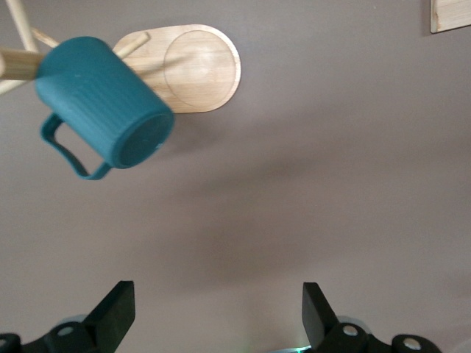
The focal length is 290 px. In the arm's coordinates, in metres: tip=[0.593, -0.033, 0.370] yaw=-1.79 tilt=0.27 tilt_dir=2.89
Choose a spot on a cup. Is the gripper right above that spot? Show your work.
Cup: pixel (93, 93)
Spot straight below the gripper: (233, 141)
Offset right in the picture ≈ -0.110 m
Offset up in the picture ≈ 0.102 m
Picture right, in the arm's axes = (cos(yaw), sin(yaw)) = (cos(-1.79), sin(-1.79)) = (-0.217, -0.976)
Picture up, in the arm's axes = (-sin(yaw), cos(yaw)) = (0.976, -0.217)
Move = offset right * picture right + offset up * picture up = -0.110 * (-0.217, -0.976) + 0.102 * (0.976, -0.217) = (0.123, 0.085) m
New position = tip + move = (0.593, -0.033) + (0.123, 0.085) = (0.716, 0.052) m
Distance to move = sqrt(0.123^2 + 0.085^2) = 0.150 m
Lined up (within 0.02 m)? 0.150 >= 0.02, so no
